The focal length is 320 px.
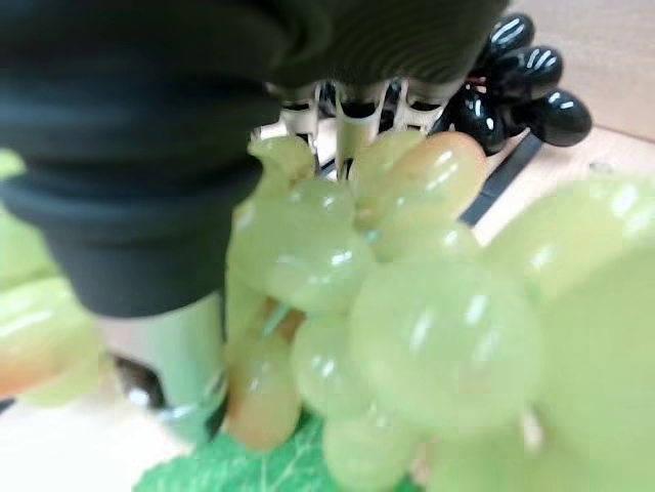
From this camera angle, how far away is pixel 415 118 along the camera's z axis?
122mm

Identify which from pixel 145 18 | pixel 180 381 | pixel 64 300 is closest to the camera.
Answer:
pixel 145 18

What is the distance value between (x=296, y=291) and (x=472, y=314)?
4.5 centimetres

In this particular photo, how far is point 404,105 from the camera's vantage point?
0.121m

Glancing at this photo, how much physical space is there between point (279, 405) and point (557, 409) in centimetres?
7.2

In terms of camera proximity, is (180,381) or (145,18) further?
(180,381)

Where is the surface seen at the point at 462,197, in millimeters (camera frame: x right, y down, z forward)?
(53, -23, 115)

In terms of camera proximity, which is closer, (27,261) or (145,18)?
(145,18)

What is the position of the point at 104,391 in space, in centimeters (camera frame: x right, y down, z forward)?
(-7.3, 4.5, 11.4)

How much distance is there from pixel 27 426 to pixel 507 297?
0.157 metres

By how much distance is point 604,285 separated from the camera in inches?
3.17

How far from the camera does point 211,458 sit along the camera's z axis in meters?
0.092

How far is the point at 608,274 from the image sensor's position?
0.080m

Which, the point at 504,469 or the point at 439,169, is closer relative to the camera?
the point at 504,469

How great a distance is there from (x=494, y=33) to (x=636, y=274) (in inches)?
7.07

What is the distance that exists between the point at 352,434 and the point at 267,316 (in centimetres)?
3.9

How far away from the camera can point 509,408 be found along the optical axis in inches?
3.09

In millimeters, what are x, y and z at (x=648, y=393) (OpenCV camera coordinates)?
(78, 31, 74)

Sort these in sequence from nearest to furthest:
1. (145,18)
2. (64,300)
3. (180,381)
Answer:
(145,18) → (180,381) → (64,300)

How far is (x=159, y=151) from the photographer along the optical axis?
44 millimetres

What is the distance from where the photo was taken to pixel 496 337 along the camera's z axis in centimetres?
8.0

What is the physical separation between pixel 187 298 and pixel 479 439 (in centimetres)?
8.1

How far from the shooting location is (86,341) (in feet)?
0.307
